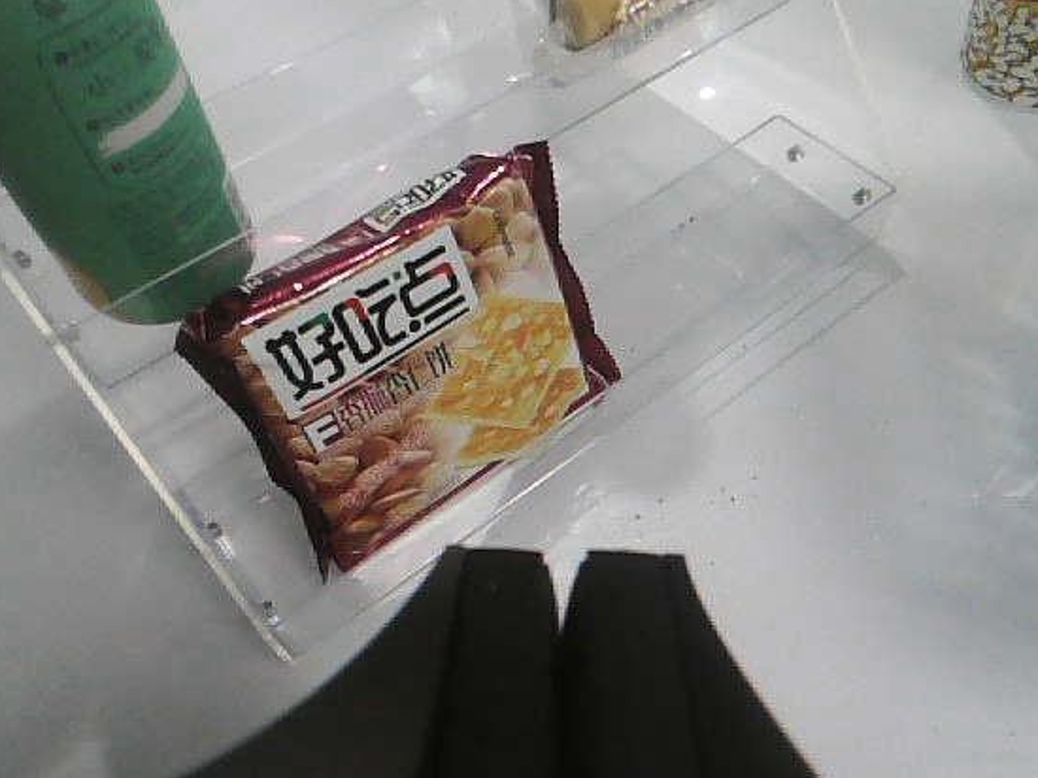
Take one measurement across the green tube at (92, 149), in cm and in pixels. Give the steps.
Physical size ≈ 6.3 cm
Edge pixels: (4, 187), (200, 103)
Size in pixels = √((200 - 4)² + (187 - 103)²) = 213 px
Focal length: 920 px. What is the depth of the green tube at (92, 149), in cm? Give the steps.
Depth = focal length × physical size / size in pixels = 920 × 6.3 / 213 = 27.2 cm
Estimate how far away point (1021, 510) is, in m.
0.382
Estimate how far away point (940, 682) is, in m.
0.344
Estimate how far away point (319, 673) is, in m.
0.361
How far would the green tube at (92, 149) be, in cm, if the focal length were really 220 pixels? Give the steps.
Depth = focal length × physical size / size in pixels = 220 × 6.3 / 213 = 6.5 cm
